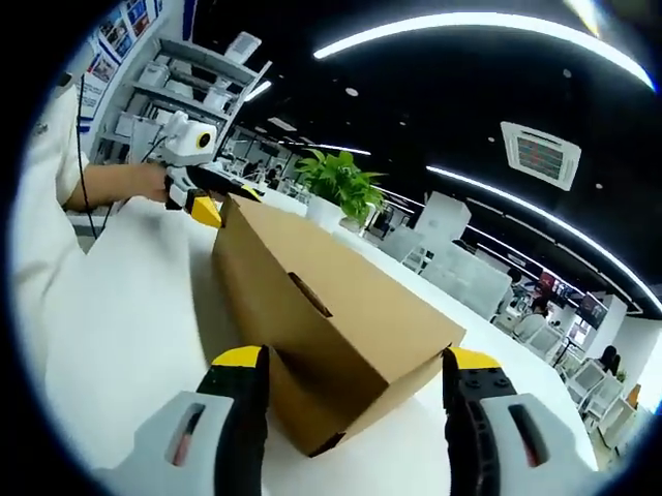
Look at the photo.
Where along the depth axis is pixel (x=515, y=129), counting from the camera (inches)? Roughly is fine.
58
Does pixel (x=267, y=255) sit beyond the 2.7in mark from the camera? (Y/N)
Y
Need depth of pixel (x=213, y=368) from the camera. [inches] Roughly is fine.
3
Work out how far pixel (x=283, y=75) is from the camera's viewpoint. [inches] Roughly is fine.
112
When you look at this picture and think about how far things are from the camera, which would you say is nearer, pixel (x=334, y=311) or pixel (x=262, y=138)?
pixel (x=334, y=311)
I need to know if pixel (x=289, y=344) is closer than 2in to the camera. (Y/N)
N
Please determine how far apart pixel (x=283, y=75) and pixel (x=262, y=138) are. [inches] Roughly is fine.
97
